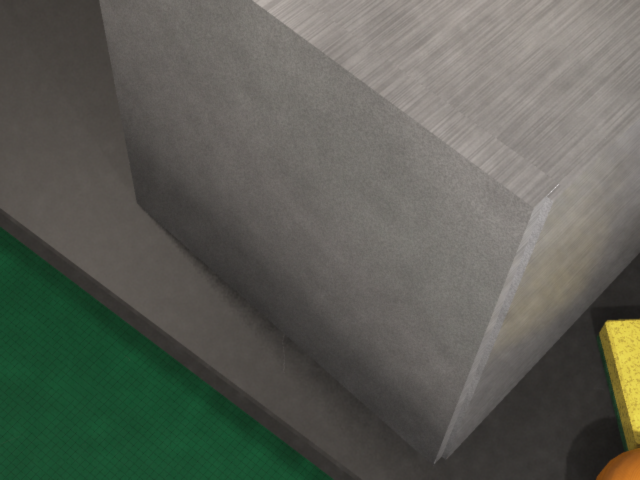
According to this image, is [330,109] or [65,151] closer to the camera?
[330,109]

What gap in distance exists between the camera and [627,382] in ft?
2.13

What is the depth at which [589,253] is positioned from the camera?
0.56m

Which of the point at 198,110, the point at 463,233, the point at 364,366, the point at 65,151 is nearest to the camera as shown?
the point at 463,233

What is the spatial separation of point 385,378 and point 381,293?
86 mm

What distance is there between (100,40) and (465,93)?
18.40 inches

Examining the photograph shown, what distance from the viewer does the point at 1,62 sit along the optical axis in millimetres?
802

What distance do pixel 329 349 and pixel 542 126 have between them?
0.867 ft

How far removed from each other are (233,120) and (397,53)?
12.9 cm

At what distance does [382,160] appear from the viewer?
0.46 m

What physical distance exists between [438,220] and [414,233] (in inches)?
0.97

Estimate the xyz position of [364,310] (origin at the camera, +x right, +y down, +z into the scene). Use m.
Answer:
(0.025, 0.040, 0.570)

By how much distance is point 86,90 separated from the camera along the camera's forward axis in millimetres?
791

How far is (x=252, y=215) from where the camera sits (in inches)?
23.64

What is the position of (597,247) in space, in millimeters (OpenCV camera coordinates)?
(154, 4, 564)

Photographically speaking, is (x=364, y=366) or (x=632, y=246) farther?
(x=632, y=246)

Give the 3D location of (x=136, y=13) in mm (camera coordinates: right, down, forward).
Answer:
(-98, -121, 545)

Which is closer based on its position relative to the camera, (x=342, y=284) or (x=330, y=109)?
(x=330, y=109)

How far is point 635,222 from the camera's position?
617 millimetres

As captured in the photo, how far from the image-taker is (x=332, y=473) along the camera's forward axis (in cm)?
65.3

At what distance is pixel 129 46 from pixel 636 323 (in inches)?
14.56

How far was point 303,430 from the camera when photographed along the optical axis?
647 mm

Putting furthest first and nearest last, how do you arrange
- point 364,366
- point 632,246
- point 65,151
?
point 65,151 > point 632,246 > point 364,366
